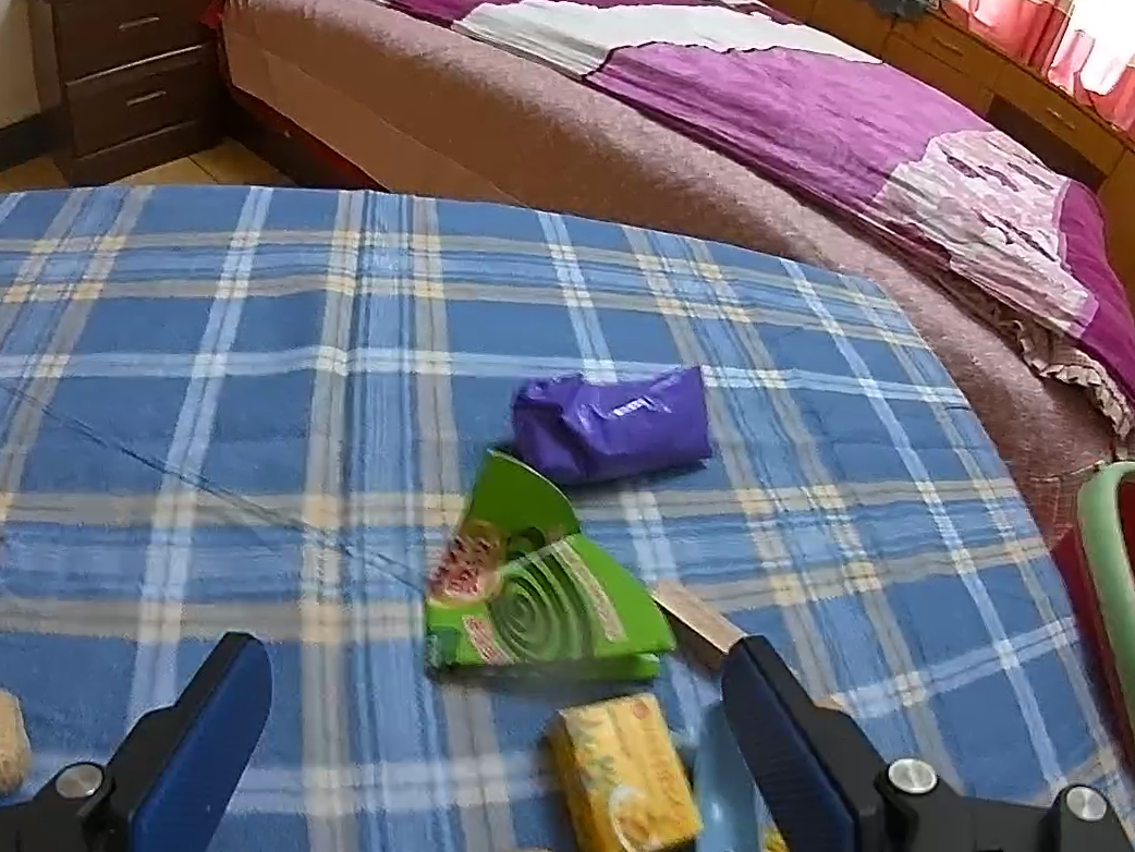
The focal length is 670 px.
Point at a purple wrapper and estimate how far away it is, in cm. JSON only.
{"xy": [580, 433], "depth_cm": 21.3}
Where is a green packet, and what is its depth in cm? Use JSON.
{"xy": [520, 589], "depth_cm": 18.6}
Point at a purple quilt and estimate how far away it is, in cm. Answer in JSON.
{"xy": [773, 93], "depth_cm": 79.9}
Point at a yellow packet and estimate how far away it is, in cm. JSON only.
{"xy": [622, 777], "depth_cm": 15.0}
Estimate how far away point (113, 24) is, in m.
1.04
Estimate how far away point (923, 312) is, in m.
0.62
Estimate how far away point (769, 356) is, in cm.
30.4
